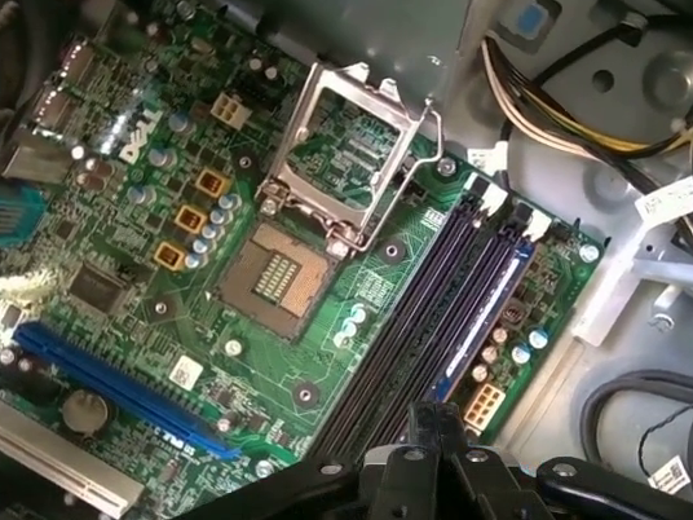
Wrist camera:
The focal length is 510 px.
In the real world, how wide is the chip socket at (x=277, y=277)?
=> 1.6 in
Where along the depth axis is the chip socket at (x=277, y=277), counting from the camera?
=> 8.9 in
